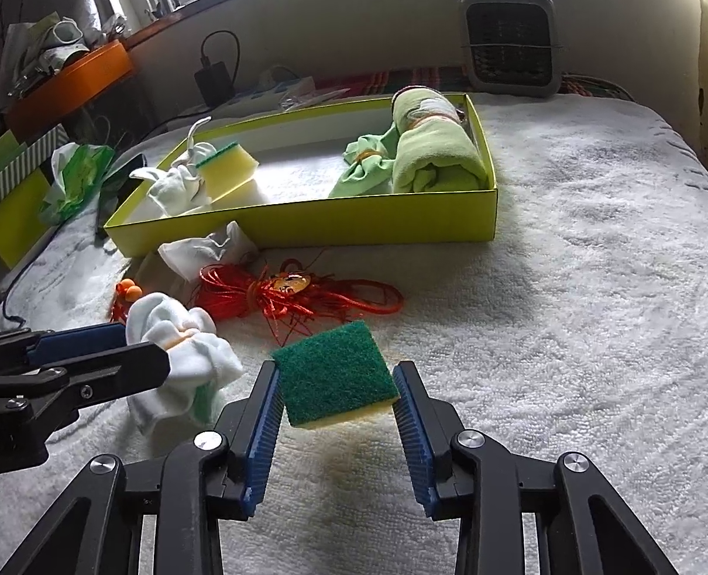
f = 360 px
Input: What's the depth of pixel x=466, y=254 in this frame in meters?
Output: ~0.185m
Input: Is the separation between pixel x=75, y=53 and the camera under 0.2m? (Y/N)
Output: N
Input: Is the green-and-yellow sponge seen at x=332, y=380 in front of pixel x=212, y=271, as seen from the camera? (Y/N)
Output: Y
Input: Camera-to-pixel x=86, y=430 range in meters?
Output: ~0.152m
